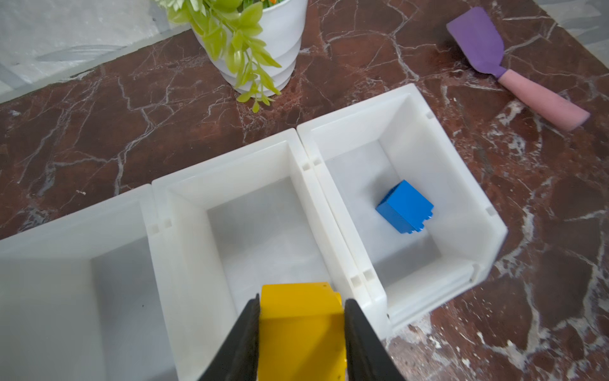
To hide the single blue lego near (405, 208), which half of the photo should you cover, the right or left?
right
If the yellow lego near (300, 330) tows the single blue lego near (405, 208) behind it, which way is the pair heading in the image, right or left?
left
